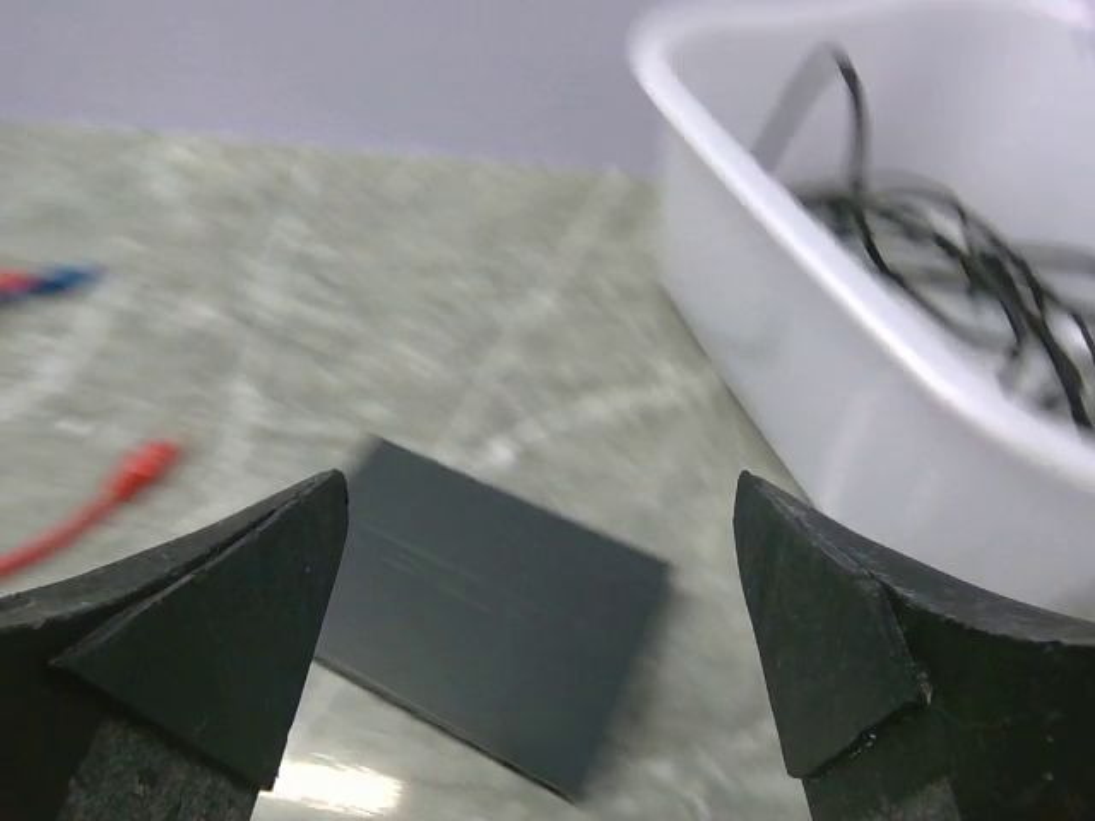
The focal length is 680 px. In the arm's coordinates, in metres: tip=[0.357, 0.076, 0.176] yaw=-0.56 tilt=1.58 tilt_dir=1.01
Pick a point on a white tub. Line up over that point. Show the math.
White tub: at (902, 440)
Where the gripper would land: (549, 692)
Gap right in the picture: about 0.126 m
Gap up in the picture: about 0.063 m
Picture right, in the arm's axes = (cos(yaw), sin(yaw)) = (cos(-0.56), sin(-0.56)) = (0.847, -0.531)
Picture up, in the arm's axes = (-sin(yaw), cos(yaw)) = (0.531, 0.847)
Move = gap right * picture right + gap up * picture up = 0.126 * (0.847, -0.531) + 0.063 * (0.531, 0.847) = (0.140, -0.014) m
New position = tip + move = (0.357, 0.076) + (0.140, -0.014) = (0.497, 0.062) m
Length of the move = sqrt(0.140^2 + (-0.014)^2) = 0.141 m
Lined up before the move (within 0.02 m)? 0.141 >= 0.02, so no
